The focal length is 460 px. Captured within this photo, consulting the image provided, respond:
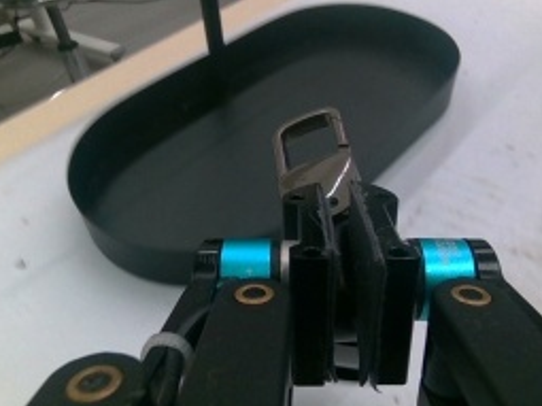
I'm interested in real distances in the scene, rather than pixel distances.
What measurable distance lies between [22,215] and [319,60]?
0.820ft

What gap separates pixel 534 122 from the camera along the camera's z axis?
0.31 meters

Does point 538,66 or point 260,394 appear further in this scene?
point 538,66

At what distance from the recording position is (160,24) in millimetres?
1955

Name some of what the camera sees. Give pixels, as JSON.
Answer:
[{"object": "dark metal snap hook", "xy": [313, 156]}]

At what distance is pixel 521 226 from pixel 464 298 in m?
0.21

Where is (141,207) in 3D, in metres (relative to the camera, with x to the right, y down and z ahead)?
(-0.076, 0.003, 0.275)

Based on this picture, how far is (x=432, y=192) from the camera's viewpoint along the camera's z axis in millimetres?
271

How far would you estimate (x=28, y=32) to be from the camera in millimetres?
1866

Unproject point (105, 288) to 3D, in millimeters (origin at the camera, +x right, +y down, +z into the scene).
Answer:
(-84, 43, 237)

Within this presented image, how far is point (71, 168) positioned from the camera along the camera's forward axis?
0.26 m

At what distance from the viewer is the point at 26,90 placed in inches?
64.07

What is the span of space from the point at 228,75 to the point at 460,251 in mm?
295

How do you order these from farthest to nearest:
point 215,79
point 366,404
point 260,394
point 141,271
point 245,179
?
point 215,79, point 245,179, point 141,271, point 366,404, point 260,394

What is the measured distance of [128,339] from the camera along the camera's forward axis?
21.5 centimetres

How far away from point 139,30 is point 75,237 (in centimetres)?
186.4

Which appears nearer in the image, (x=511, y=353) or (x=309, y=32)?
(x=511, y=353)

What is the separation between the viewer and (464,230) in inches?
9.77
